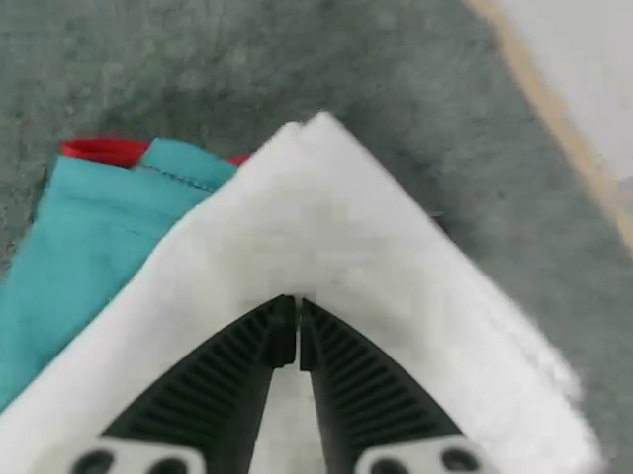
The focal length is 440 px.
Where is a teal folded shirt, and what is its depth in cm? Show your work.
Position in the image: (90, 227)
Opposite edges: (37, 211), (118, 290)
Apparent size = √((118 - 37)² + (290 - 211)²) = 113 px
True size ≈ 3.4 cm
Distance = focal length × true size / apparent size = 440 × 3.4 / 113 = 13.2 cm
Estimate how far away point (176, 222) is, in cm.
14.0
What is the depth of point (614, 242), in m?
0.258
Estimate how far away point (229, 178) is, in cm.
14.6
